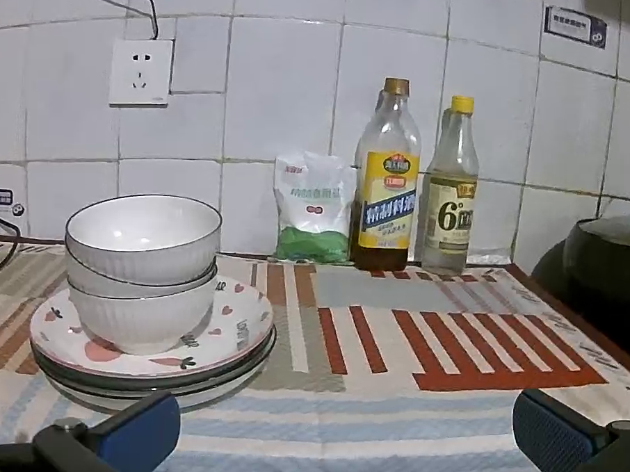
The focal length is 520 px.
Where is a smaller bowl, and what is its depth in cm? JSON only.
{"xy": [137, 324], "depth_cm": 35.3}
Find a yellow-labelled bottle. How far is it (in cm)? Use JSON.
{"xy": [388, 152], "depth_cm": 66.7}
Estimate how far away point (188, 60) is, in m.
0.649
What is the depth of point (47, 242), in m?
0.696
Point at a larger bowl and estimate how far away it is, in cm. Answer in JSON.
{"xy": [176, 224], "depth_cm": 41.6}
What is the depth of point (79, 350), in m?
0.377
